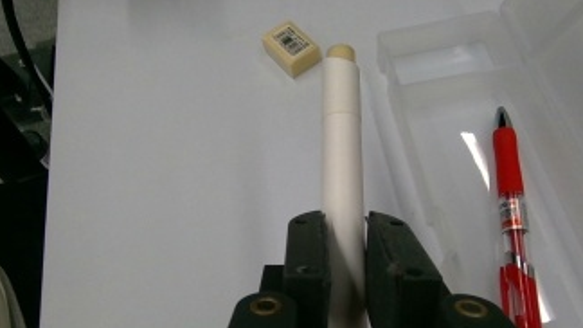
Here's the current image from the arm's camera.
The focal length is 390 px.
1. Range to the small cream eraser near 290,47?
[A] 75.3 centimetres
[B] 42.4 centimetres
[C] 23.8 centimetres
[C] 23.8 centimetres
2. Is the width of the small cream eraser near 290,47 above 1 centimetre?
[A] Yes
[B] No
[A] Yes
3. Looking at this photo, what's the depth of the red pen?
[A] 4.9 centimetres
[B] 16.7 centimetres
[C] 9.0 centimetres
[B] 16.7 centimetres
